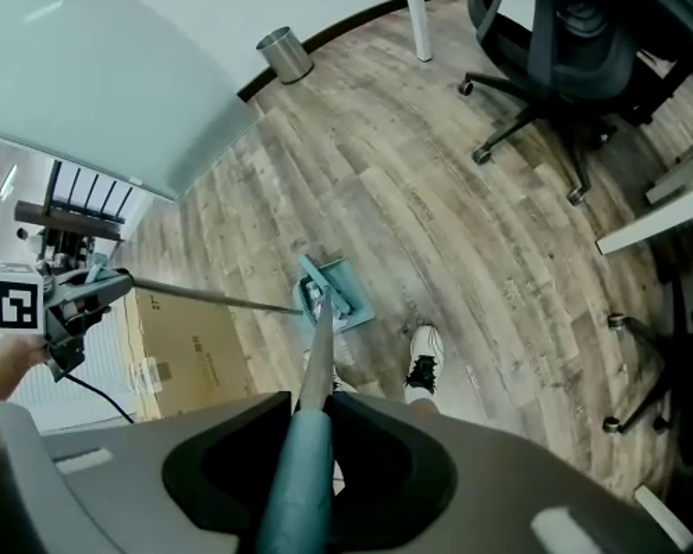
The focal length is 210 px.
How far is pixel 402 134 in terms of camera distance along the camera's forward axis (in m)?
0.773

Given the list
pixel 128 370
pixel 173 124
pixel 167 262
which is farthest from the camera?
pixel 167 262

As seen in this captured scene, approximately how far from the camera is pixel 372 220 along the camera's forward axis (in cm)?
76.4

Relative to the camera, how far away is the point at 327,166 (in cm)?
85.3

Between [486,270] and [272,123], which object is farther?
[272,123]

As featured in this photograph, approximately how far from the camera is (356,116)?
84.7cm

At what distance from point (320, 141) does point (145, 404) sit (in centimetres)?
127.4

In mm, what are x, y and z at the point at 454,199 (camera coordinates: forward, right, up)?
(689, 380, 269)

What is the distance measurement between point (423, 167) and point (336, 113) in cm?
52.8

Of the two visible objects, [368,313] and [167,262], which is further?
[167,262]

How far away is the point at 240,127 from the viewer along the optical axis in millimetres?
1029

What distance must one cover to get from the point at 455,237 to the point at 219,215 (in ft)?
3.785

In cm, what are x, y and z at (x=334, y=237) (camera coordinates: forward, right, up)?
(79.8, -4.4, 15.3)

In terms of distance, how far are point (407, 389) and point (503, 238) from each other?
0.567 metres

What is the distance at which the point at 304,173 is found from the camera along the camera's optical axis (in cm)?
88.5

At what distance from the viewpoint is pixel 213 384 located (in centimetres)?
62.2

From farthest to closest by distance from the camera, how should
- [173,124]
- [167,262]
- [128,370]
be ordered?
1. [167,262]
2. [173,124]
3. [128,370]

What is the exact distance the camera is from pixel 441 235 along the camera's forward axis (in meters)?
0.687

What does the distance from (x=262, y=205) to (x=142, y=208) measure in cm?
155.7

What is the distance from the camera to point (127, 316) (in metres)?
0.508

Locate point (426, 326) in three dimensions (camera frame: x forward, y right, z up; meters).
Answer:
(0.623, 0.248, -0.148)

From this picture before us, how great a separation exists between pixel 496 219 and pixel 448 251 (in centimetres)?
20.5

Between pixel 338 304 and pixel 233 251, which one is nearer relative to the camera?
pixel 338 304
